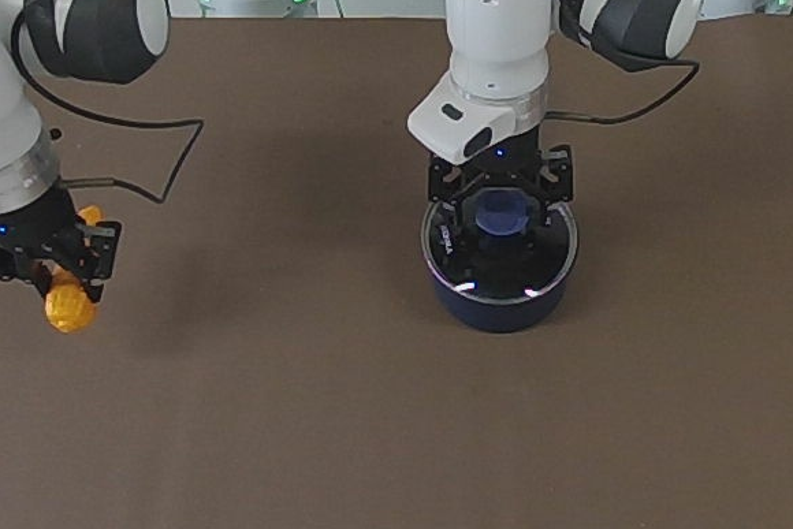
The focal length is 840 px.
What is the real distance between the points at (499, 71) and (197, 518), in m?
0.531
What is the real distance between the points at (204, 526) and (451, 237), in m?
0.376
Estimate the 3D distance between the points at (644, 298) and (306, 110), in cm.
51.1
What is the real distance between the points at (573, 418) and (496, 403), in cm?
8.3
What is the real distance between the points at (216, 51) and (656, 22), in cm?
74.8
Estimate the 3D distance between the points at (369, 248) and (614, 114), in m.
0.381
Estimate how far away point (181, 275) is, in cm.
98.6
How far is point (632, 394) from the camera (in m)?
0.907
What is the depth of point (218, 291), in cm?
97.1
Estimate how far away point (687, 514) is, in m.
0.834
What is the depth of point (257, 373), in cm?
91.5
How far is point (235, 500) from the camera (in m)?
0.837
